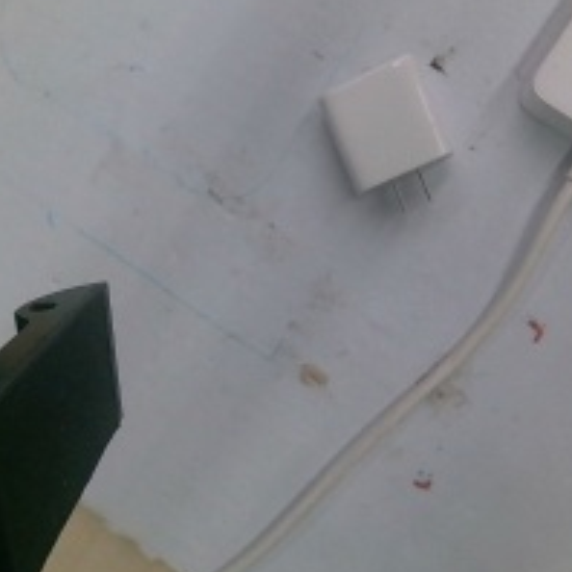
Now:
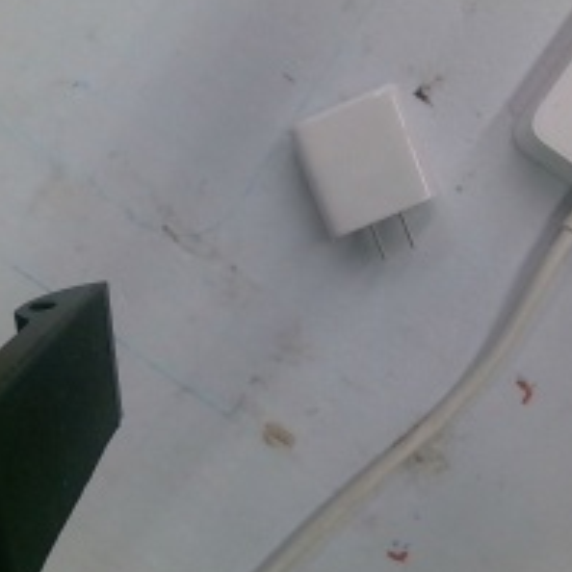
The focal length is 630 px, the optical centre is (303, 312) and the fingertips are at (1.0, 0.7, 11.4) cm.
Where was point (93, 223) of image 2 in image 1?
[148, 190]
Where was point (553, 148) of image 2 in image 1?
[555, 107]
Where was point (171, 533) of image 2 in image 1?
[220, 466]
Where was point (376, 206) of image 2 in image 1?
[396, 165]
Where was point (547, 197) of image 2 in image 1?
[552, 153]
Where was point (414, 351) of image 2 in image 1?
[434, 295]
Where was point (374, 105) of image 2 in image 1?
[393, 74]
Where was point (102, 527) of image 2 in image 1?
[160, 461]
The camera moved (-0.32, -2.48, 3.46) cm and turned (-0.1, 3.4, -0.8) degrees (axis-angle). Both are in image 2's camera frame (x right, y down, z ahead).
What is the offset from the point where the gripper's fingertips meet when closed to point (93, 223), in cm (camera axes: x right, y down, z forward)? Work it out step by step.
In image 1: (148, 190)
Lens distortion: small
With the camera's turn undone = (148, 190) rotated by (0.1, -3.4, 0.8) degrees = (109, 184)
Parallax in y = 184 − 223 = -39 px
Pixels from centre = 184 − 312 = -128 px
Depth = (focal length × move down − pixels from centre × move ahead) / parallax = (630 × (-2.48) − (-128) × 3.46) / (-39) = (-1562.4 − (-442.88)) / (-39) = -1119.52 / (-39) = 28.7 cm
Right of the camera = (x − centre x) × depth / focal length = (93 − 303) × 28.7 / 630 = -9.6 cm
Down from the camera = (y − centre y) × depth / focal length = (223 − 312) × 28.7 / 630 = -4.1 cm
From the fingertips = (right, down, depth) − fingertips = (-9.6, -4.1, 28.7) − (1.0, 0.7, 11.4) = (-10.6, -4.8, 17.3) cm
Is that point where the fingertips would close? no
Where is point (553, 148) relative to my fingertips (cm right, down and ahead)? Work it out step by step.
In image 1: (555, 107)
Lens distortion: small
With the camera's turn undone = (555, 107) rotated by (0.1, -3.4, 0.8) degrees = (515, 113)
Parallax in x = 515 − 553 = -38 px
Pixels from centre = 515 − 303 = 212 px
Depth = (focal length × move right − pixels from centre × move ahead) / parallax = (630 × (-0.32) − 212 × 3.46) / (-38) = (-201.6 − 733.52) / (-38) = -935.12 / (-38) = 24.6 cm
Right of the camera = (x − centre x) × depth / focal length = (553 − 303) × 24.6 / 630 = 9.8 cm
Down from the camera = (y − centre y) × depth / focal length = (148 − 312) × 24.6 / 630 = -6.4 cm
From the fingertips = (right, down, depth) − fingertips = (9.8, -6.4, 24.6) − (1.0, 0.7, 11.4) = (8.8, -7.1, 13.2) cm
Is that point where the fingertips would close? no
